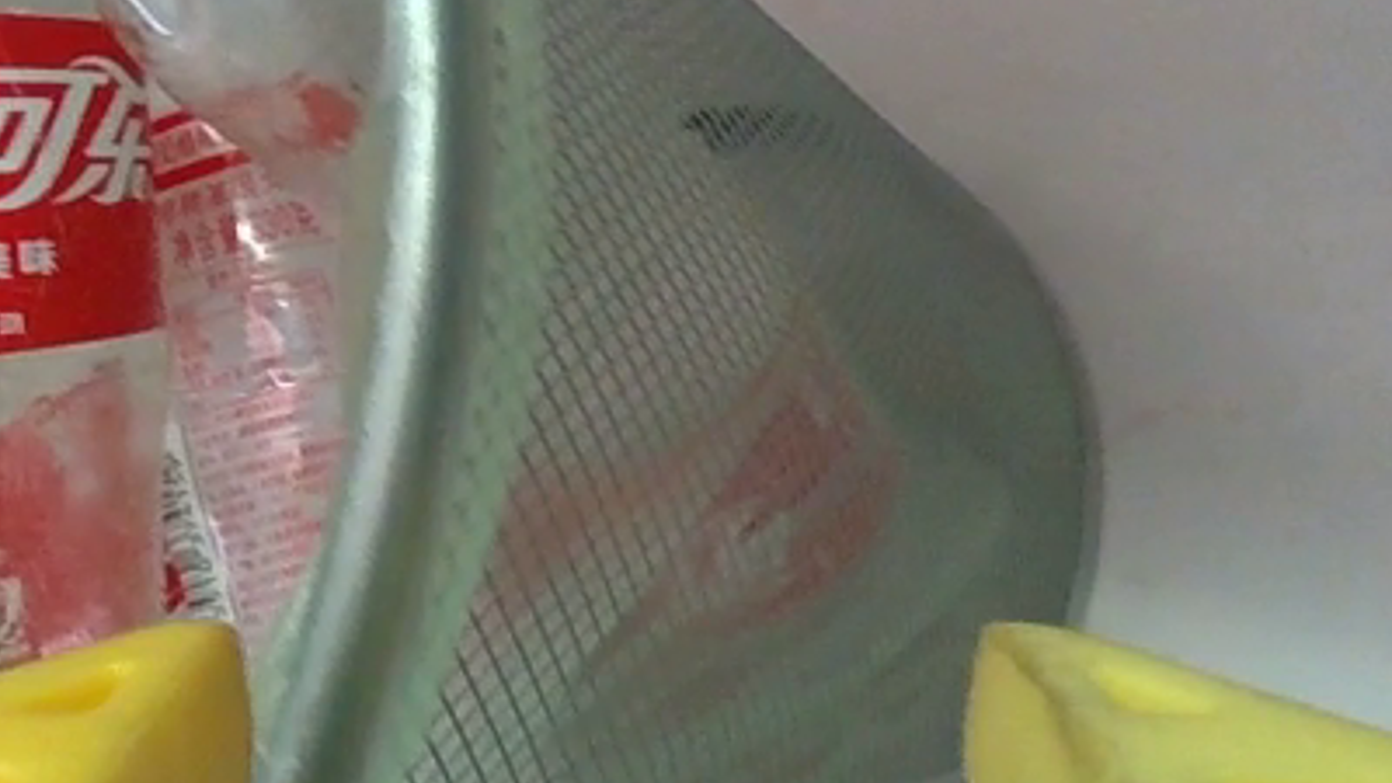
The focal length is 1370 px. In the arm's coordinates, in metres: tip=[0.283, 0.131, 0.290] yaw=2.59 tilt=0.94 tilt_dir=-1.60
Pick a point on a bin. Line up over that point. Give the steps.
Bin: pixel (725, 426)
Spot straight below the gripper: (1289, 655)
Offset right in the picture ≈ -0.036 m
Offset up in the picture ≈ 0.031 m
Picture right, in the arm's axes = (cos(yaw), sin(yaw)) = (cos(2.59), sin(2.59)) = (-0.852, 0.524)
Picture up, in the arm's axes = (-sin(yaw), cos(yaw)) = (-0.524, -0.852)
Move = offset right * picture right + offset up * picture up = -0.036 * (-0.852, 0.524) + 0.031 * (-0.524, -0.852) = (0.014, -0.045) m
Goal = tip + move = (0.283, 0.131) + (0.014, -0.045) = (0.297, 0.086) m
Distance to move = sqrt(0.014^2 + (-0.045)^2) = 0.047 m
Already lined up (within 0.02 m)? 0.047 >= 0.02, so no
